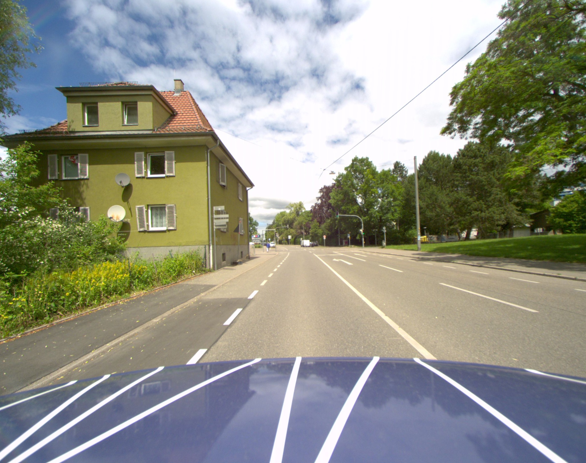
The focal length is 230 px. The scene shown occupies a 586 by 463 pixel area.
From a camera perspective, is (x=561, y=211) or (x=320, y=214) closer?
(x=561, y=211)

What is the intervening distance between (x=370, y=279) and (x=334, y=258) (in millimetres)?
10481

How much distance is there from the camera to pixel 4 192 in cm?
504

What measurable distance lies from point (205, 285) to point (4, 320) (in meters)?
5.20

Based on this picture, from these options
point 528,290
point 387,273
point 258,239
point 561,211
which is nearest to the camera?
point 528,290

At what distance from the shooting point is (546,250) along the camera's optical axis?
15064 mm

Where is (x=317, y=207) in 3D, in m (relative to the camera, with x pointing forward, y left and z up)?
(79.94, -8.76, 8.14)

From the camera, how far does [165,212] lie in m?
11.9

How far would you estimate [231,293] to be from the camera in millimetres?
7664

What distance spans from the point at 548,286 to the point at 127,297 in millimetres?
13114

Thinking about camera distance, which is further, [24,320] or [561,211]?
[561,211]

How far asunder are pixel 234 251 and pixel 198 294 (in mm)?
8814

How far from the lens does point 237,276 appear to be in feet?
37.1

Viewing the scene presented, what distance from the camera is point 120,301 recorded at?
6.23 meters

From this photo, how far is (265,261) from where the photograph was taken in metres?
19.4

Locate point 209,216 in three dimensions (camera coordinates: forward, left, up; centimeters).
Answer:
(1192, 426, 76)

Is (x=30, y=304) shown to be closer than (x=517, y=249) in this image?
Yes

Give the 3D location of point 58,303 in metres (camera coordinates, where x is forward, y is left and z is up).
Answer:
(5.09, 5.10, -1.58)

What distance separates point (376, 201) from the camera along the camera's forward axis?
4456 centimetres

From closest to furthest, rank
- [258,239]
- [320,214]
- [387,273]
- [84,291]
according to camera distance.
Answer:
[84,291]
[387,273]
[258,239]
[320,214]

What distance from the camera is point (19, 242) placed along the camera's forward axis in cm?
500

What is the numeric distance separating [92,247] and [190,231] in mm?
4058

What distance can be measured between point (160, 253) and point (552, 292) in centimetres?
1534
